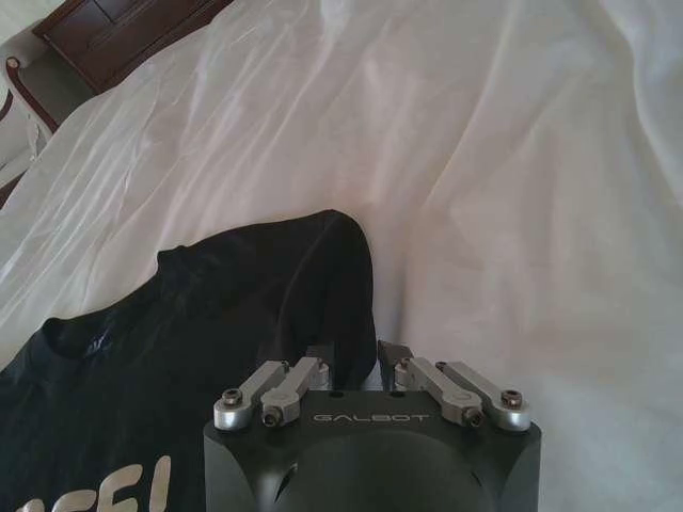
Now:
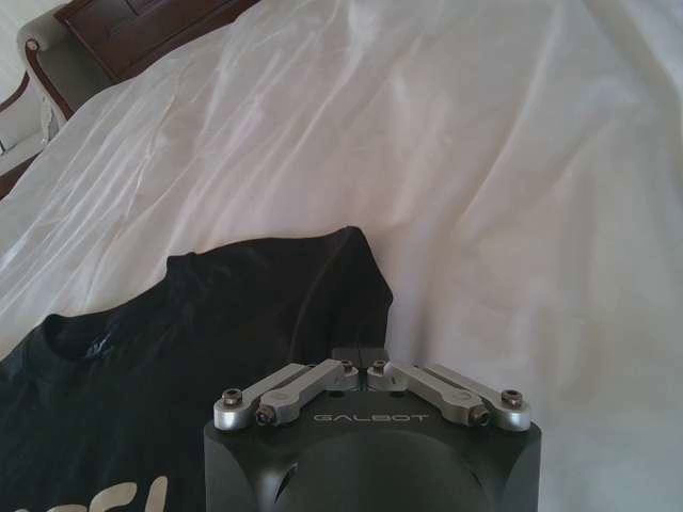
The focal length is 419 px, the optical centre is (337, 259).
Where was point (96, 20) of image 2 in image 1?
[75, 33]
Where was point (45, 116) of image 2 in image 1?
[32, 133]
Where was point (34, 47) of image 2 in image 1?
[15, 65]
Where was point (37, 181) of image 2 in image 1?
[28, 195]
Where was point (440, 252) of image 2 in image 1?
[415, 221]
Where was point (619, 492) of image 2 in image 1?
[582, 419]
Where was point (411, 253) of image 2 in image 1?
[388, 225]
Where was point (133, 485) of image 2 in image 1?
[139, 467]
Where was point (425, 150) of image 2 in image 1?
[398, 128]
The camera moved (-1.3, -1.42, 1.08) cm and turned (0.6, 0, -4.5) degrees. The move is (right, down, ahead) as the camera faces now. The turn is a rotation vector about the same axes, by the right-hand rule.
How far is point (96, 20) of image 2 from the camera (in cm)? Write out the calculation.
Same point in image 1: (75, 33)
Lens distortion: small
With the camera's turn undone = (75, 33) rotated by (-0.6, 0, 4.5) degrees = (95, 19)
Shift in x = 95 - 96 = -1 px, too small to triangulate
Depth ≈ 239.4 cm
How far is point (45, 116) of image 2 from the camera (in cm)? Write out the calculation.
Same point in image 1: (32, 133)
Lens distortion: small
With the camera's turn undone = (32, 133) rotated by (-0.6, 0, 4.5) degrees = (44, 114)
Shift in y = 114 - 116 = -2 px, too small to triangulate
Depth ≈ 261.5 cm
